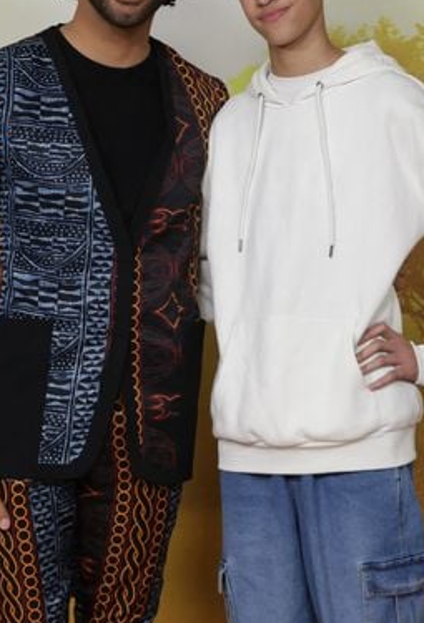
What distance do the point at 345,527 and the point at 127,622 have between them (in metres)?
0.42

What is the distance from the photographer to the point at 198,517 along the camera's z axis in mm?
3567

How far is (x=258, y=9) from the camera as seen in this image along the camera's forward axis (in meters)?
2.58

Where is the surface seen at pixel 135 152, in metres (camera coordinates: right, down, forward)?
(-0.13, -0.27, 2.63)

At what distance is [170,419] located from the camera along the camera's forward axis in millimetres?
2628

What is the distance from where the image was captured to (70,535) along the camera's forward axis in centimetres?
263

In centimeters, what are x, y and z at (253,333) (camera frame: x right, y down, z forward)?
(7, 3, 253)

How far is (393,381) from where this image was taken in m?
2.49

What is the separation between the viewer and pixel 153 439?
2.61 meters

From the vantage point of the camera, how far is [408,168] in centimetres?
253

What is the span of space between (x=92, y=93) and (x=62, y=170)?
0.53 feet

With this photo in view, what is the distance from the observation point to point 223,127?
2665mm

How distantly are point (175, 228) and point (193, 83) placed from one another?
0.90 ft

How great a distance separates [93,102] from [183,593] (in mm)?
1378

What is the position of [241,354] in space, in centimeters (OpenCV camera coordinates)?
(5, 7, 254)

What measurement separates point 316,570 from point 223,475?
0.75 feet

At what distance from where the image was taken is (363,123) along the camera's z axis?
8.28 feet

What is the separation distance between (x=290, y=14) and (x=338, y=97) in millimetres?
158
